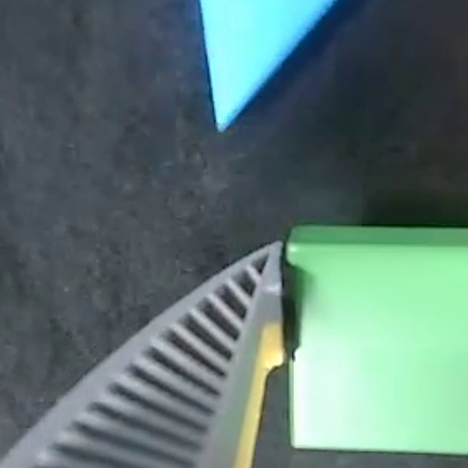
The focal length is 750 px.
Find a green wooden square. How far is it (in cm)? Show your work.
Position in the image: (407, 360)
Endpoints: (405, 451), (409, 228)
Apparent span = √((409 - 405)² + (451 - 228)²) = 223 px
Real span ≈ 4.0 cm
Distance = focal length · real span / apparent span = 750 · 4.0 / 223 = 13.5 cm
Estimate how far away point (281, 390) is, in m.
0.160
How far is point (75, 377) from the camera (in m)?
0.159
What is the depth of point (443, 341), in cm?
12.4
